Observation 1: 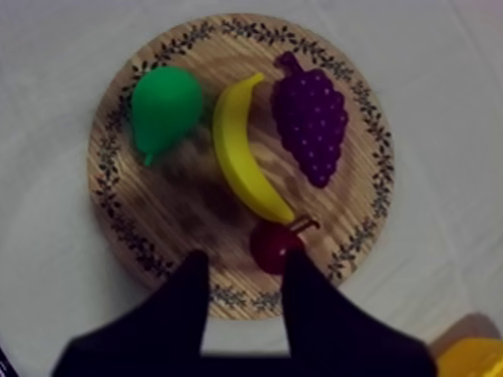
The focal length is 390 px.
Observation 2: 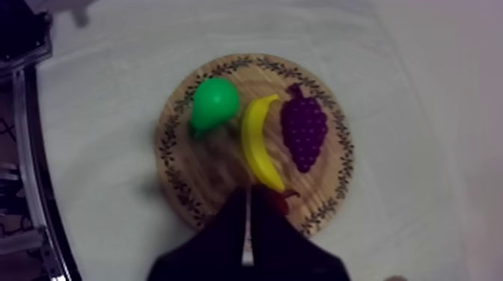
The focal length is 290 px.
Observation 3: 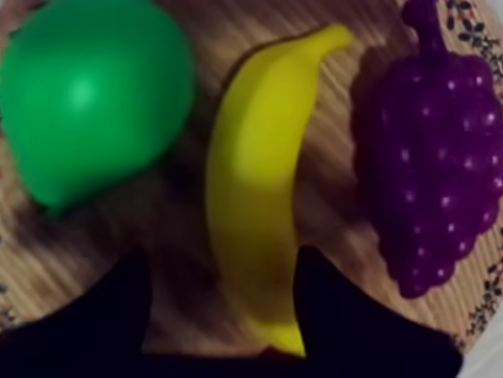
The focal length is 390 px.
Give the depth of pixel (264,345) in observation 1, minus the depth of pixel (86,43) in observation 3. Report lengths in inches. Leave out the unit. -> 11.0
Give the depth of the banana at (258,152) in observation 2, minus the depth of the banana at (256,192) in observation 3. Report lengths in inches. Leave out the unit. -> 10.5
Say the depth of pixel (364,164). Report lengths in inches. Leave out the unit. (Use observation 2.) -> 18.5
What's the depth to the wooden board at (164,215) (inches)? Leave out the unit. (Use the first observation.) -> 14.0
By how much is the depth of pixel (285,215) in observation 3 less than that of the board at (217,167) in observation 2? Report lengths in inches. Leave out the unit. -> 10.9
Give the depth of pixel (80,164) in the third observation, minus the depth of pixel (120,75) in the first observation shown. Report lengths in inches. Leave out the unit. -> -9.6
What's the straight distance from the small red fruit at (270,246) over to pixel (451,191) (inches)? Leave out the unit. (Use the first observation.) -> 9.3
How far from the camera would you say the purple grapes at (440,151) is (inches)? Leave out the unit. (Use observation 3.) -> 5.0
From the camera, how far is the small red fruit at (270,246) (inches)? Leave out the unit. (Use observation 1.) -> 13.4
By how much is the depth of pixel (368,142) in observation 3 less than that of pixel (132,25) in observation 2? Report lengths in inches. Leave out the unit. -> 10.8
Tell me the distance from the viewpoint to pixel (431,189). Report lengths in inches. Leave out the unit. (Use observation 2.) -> 19.5
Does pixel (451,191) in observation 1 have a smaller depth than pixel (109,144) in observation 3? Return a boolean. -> False
